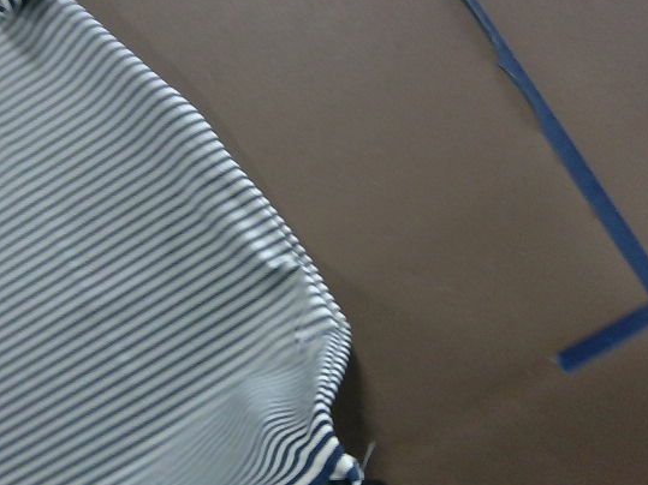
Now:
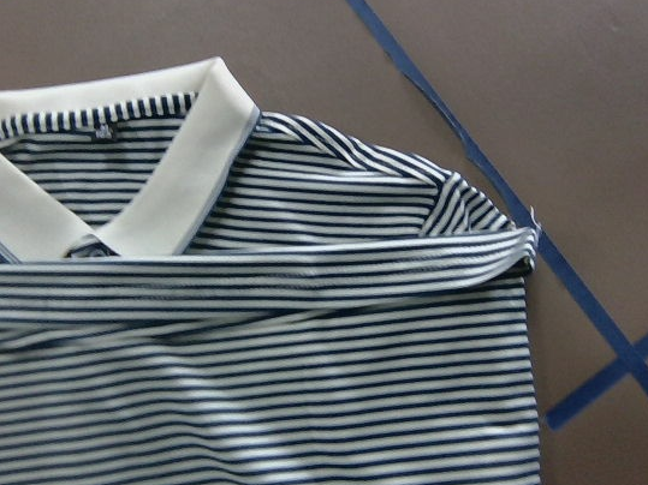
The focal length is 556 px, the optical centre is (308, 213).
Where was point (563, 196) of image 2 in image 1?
[607, 115]
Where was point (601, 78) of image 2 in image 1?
out of view
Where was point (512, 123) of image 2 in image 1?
[558, 29]
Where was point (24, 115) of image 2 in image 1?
out of view
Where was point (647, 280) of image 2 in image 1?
out of view
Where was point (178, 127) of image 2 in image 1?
hidden
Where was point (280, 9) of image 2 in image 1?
out of view
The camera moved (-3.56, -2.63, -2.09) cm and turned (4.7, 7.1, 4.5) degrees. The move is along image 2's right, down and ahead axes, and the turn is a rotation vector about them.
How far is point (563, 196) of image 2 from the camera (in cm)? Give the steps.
Match in image 1: (607, 115)
Lens distortion: small
Without the rotation = (607, 115) rotated by (-4.7, -7.1, -4.5) degrees = (514, 147)
Shift in x = 514 - 563 = -49 px
Pixels from centre = 514 - 308 = 206 px
Depth = (focal length * move right - pixels from centre * move ahead) / shift = (556 * (-3.56) - 206 * (-2.09)) / (-49) = (-1979.36 - (-430.54)) / (-49) = -1548.82 / (-49) = 31.6 cm
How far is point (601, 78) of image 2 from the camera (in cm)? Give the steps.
Match in image 1: out of view, so can't triangulate
Depth by eye: about 34.0 cm
